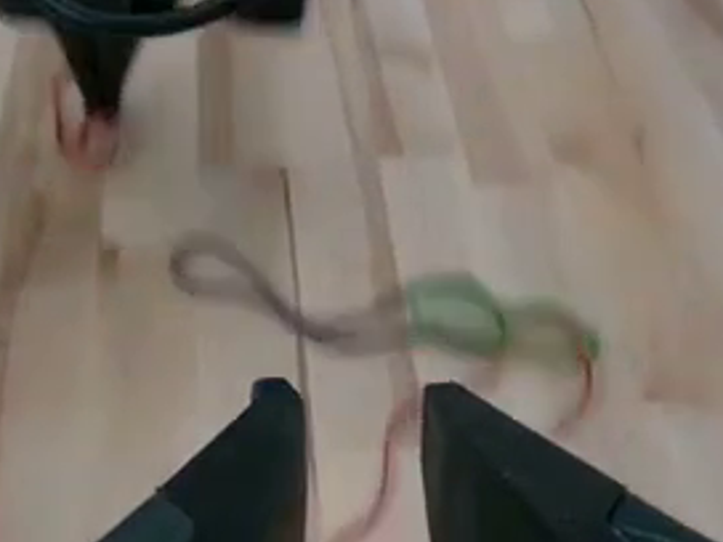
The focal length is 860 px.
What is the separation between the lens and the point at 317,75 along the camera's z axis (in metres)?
0.46

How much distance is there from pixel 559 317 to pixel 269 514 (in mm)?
314

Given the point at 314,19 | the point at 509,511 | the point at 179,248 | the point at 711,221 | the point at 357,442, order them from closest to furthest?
the point at 509,511 → the point at 357,442 → the point at 179,248 → the point at 711,221 → the point at 314,19

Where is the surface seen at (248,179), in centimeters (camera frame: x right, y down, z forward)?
(-5.5, -4.4, 40.8)

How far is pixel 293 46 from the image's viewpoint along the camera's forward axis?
473 millimetres

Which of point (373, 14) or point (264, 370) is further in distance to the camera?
point (373, 14)

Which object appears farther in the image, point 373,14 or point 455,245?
point 373,14

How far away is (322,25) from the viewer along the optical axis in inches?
19.14

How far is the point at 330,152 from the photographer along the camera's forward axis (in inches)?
16.67

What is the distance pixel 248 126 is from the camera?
1.417 ft

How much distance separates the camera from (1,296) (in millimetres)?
357

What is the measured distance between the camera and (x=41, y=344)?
1.126 ft

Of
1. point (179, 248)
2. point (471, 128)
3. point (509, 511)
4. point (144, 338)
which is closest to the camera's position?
point (509, 511)

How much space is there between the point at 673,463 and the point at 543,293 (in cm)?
8.7

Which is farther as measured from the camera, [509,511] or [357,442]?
[357,442]

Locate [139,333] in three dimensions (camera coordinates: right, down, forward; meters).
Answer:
(-0.092, 0.026, 0.350)

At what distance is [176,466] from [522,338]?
0.15m

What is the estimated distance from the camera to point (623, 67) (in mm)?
479

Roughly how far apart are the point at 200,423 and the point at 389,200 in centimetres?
14.2

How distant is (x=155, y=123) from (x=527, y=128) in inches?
7.39

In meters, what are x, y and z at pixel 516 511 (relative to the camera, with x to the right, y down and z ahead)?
(0.013, 0.020, 0.073)

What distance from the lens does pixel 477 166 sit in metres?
0.42

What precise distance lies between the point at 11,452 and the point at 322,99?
0.23 metres
